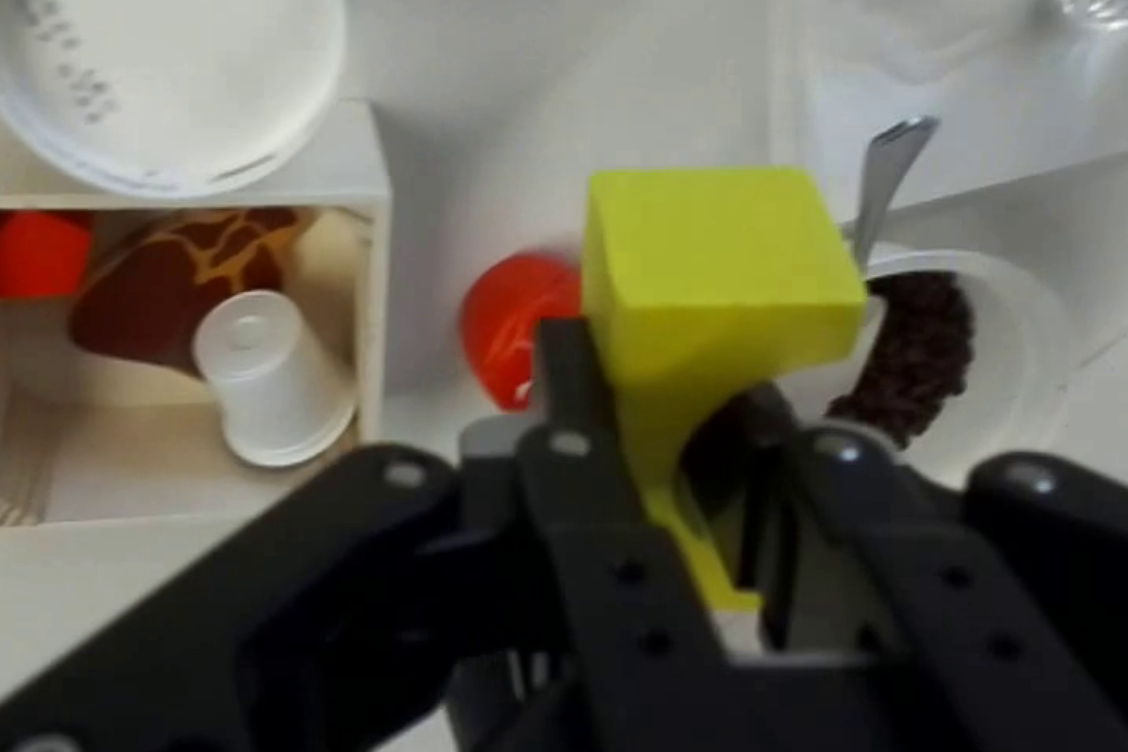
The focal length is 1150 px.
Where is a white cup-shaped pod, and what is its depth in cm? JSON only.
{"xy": [278, 383], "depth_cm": 37.7}
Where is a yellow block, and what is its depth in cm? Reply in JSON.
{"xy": [725, 297], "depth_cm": 13.4}
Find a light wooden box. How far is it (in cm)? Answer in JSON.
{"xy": [96, 426], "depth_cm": 42.1}
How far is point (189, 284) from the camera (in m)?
0.40
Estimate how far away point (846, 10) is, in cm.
38.1
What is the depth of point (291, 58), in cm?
19.3
